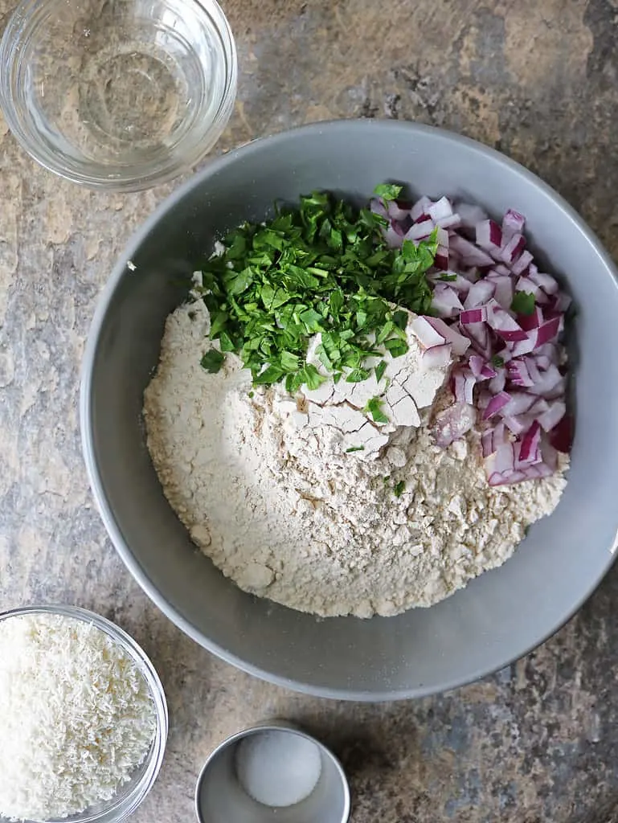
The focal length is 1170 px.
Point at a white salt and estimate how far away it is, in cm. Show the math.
Position in the image: (278, 767)
Edge pixels: (236, 761), (319, 773)
Size in the image = √((319 - 236)² + (773 - 761)²) = 84 px
Physical size ≈ 3.7 cm
Depth = focal length × physical size / size in the image = 1170 × 3.7 / 84 = 51.5 cm
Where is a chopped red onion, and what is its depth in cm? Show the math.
Position in the image: (491, 335)
Edge pixels: (444, 197), (538, 476)
Size in the image = √((538 - 444)² + (476 - 197)²) = 294 px
Physical size ≈ 12.1 cm
Depth = focal length × physical size / size in the image = 1170 × 12.1 / 294 = 48.2 cm
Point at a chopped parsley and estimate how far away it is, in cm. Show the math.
Position in the image: (313, 292)
Edge pixels: (211, 319), (432, 260)
Size in the image = √((432 - 211)² + (319 - 260)²) = 229 px
Physical size ≈ 9.2 cm
Depth = focal length × physical size / size in the image = 1170 × 9.2 / 229 = 47.0 cm
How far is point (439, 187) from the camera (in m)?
0.485
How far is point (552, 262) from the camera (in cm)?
48.5
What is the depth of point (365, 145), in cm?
47.2
